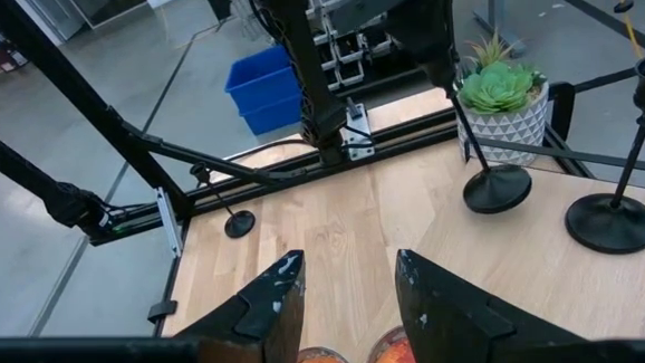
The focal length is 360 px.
The arm's lateral step to align the jaws with the matte-black candlestick holder located at (613,223) is 27 centimeters right.
Looking down the gripper's axis, the fingertips are behind the matte-black candlestick holder located at (613,223) by 21 centimeters.
